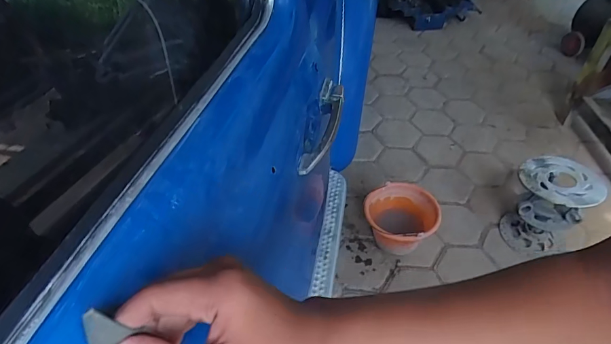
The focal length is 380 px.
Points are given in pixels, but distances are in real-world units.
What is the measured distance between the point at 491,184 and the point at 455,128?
14.14 inches

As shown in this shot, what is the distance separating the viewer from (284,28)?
485 mm

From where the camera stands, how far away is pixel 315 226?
1.20m

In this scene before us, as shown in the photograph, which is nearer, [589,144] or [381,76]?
[589,144]

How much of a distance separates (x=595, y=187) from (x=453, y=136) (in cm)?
65.1

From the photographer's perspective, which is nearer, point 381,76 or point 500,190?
point 500,190

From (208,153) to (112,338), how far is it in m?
0.16

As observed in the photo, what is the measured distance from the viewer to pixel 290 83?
489 mm

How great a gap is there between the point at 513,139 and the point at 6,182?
2.23 metres

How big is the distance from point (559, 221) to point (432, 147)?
590mm

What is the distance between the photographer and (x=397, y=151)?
5.423ft

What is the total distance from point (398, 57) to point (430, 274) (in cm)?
141.4

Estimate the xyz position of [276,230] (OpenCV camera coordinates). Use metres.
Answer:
(-0.085, 0.172, 1.153)

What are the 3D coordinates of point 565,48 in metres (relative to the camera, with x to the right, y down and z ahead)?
(1.610, -0.762, 2.310)

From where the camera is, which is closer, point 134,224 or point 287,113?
point 134,224

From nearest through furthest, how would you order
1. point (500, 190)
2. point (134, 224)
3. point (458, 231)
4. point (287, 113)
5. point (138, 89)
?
point (134, 224) → point (287, 113) → point (458, 231) → point (500, 190) → point (138, 89)

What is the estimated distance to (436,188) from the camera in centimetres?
151.5

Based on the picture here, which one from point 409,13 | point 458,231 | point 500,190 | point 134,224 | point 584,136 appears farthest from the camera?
point 409,13

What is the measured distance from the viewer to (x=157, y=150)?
306mm

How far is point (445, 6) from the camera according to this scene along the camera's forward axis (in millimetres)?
2497

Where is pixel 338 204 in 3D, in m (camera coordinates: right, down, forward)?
(0.099, 0.095, 1.150)

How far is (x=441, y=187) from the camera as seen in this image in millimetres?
1525

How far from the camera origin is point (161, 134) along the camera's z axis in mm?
316
